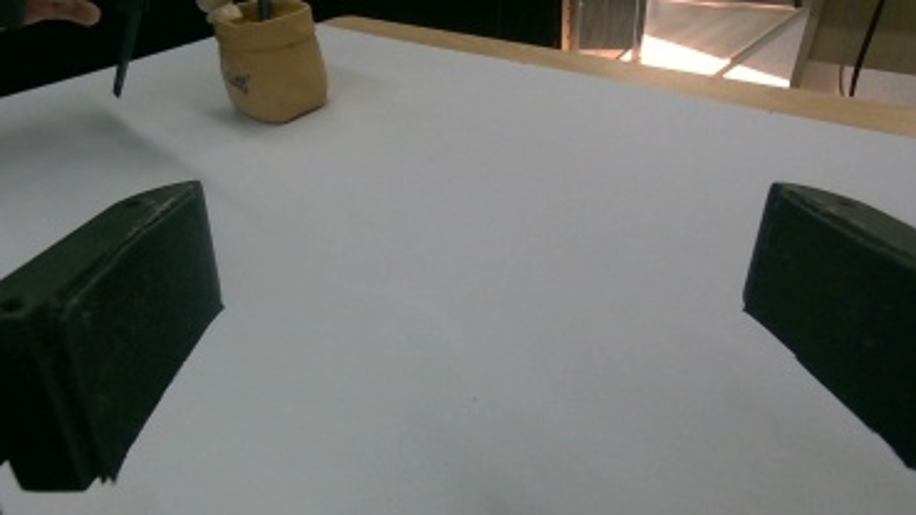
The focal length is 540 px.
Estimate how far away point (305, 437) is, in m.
0.18
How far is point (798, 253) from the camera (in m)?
0.08
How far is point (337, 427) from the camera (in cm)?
18.4
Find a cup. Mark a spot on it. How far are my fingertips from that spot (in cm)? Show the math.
Where the fingertips would meet: at (494, 248), depth ≈ 11.2 cm
Cup: at (273, 65), depth ≈ 38.7 cm
Ahead = object depth - fingertip depth = 38.7 - 11.2 = 27.5 cm
Right of the fingertips ≈ -13.7 cm
Down from the fingertips ≈ -11.6 cm
Straight-line distance = √(ahead² + right² + down²) = √(27.5² + (-13.7)² + (-11.6)²) = 32.8 cm
